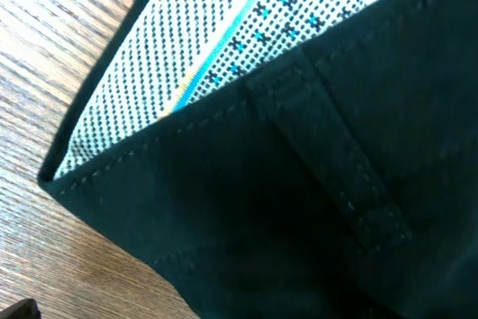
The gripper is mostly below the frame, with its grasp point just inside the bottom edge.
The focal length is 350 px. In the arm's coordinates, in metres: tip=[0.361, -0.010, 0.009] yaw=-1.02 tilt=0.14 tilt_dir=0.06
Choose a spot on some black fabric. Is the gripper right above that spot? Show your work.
Black fabric: at (335, 187)
Going straight down, the gripper lands at: (197, 316)
Error right in the picture ~ 0.030 m
Error up in the picture ~ 0.039 m
Picture right, in the arm's axes = (cos(yaw), sin(yaw)) = (cos(-1.02), sin(-1.02)) = (0.523, -0.852)
Picture up, in the arm's axes = (-sin(yaw), cos(yaw)) = (0.852, 0.523)
Move = error right * picture right + error up * picture up = 0.030 * (0.523, -0.852) + 0.039 * (0.852, 0.523) = (0.049, -0.005) m
Goal = tip + move = (0.361, -0.010) + (0.049, -0.005) = (0.410, -0.015) m
Length of the move = sqrt(0.049**2 + (-0.005)**2) = 0.049 m
Lined up (within 0.02 m)? 0.049 >= 0.02, so no
